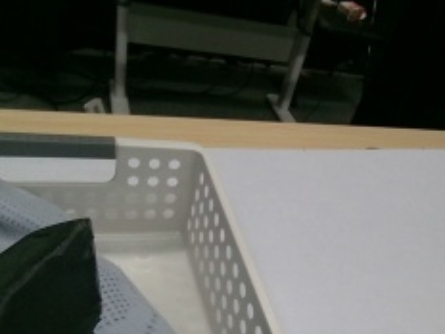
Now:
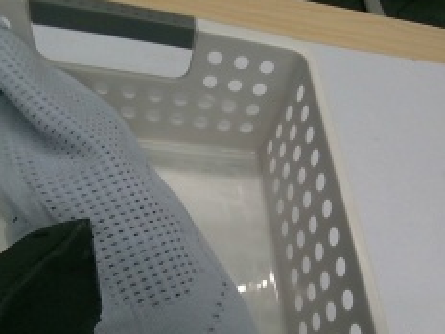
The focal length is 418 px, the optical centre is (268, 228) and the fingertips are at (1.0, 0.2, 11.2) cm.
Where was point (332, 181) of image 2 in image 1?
[228, 231]
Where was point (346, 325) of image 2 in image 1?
[252, 330]
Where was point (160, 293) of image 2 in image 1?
[103, 320]
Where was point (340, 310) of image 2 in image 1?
[247, 321]
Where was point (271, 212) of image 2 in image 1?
[196, 273]
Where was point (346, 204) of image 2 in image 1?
[239, 244]
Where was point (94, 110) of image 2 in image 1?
[45, 207]
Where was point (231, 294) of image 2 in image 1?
[160, 322]
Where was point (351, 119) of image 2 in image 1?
[257, 199]
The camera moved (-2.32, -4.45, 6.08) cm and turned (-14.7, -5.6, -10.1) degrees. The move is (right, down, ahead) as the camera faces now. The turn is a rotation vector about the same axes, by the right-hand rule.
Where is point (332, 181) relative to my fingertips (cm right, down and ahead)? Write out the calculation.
Same point in image 1: (228, 231)
Lens distortion: small
Without the rotation = (228, 231) rotated by (14.7, 5.6, 10.1) degrees = (278, 119)
Shift in y = 119 - 181 = -62 px
Pixels from centre = 119 - 228 = -109 px
Depth = (focal length · move down - pixels from centre · move ahead) / shift = (418 · (-4.45) - (-109) · 6.08) / (-62) = (-1860.1 - (-662.72)) / (-62) = -1197.38 / (-62) = 19.3 cm
Right of the camera = (x - centre x) · depth / focal length = (332 - 268) · 19.3 / 418 = 3.0 cm
Down from the camera = (y - centre y) · depth / focal length = (181 - 228) · 19.3 / 418 = -2.2 cm
Offset = (right, down, depth) - fingertips = (3.0, -2.2, 19.3) - (1.0, 0.2, 11.2) = (2.0, -2.4, 8.1) cm
Is that point where the fingertips would close? no
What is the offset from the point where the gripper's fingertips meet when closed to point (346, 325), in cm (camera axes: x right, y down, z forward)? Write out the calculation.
Same point in image 1: (252, 330)
Lens distortion: small
Without the rotation = (252, 330) rotated by (14.7, 5.6, 10.1) degrees = (285, 221)
Shift in y = 221 - 325 = -104 px
Pixels from centre = 221 - 228 = -7 px
Depth = (focal length · move down - pixels from centre · move ahead) / shift = (418 · (-4.45) - (-7) · 6.08) / (-104) = (-1860.1 - (-42.56)) / (-104) = -1817.54 / (-104) = 17.5 cm
Right of the camera = (x - centre x) · depth / focal length = (346 - 268) · 17.5 / 418 = 3.3 cm
Down from the camera = (y - centre y) · depth / focal length = (325 - 228) · 17.5 / 418 = 4.1 cm
Offset = (right, down, depth) - fingertips = (3.3, 4.1, 17.5) - (1.0, 0.2, 11.2) = (2.3, 3.9, 6.3) cm
Is that point where the fingertips would close? no
